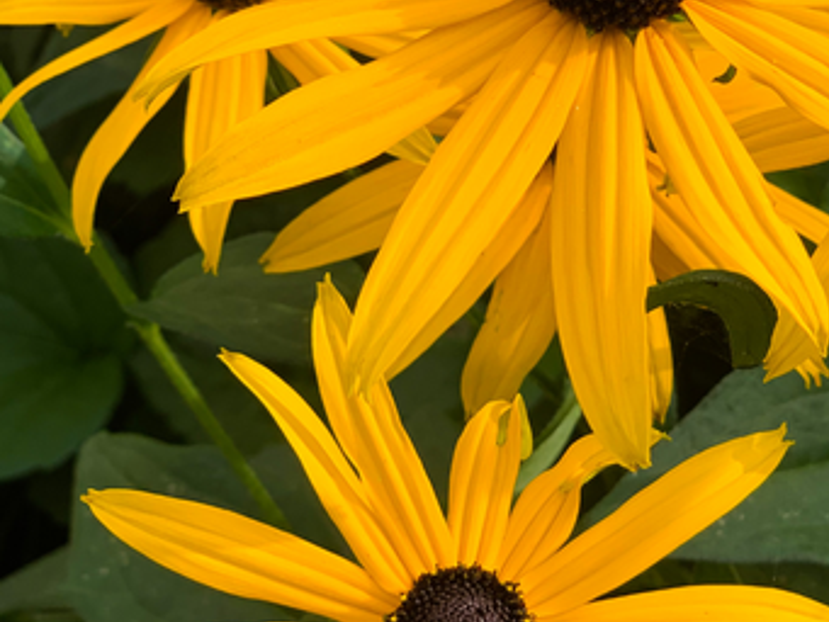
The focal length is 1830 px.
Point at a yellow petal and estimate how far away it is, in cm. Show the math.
Pixel: (604, 251)
Edges: (599, 37), (628, 465)
Apparent size = sqrt((628 - 599)^2 + (465 - 37)^2) = 429 px
Real size: about 4.2 cm
Distance = focal length * real size / apparent size = 1830 * 4.2 / 429 = 17.9 cm
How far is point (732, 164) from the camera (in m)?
0.182
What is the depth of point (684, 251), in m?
0.211
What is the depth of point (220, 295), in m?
0.238
